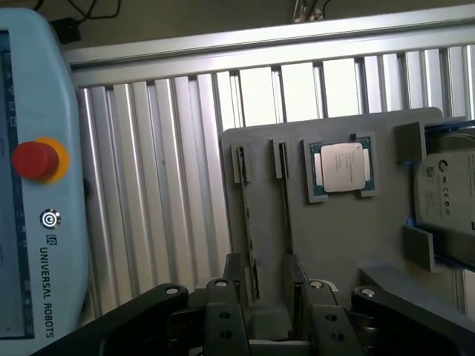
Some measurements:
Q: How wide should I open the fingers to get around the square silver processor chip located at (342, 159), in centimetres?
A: ~3.8cm
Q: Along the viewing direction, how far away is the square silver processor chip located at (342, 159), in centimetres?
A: ~25.8cm
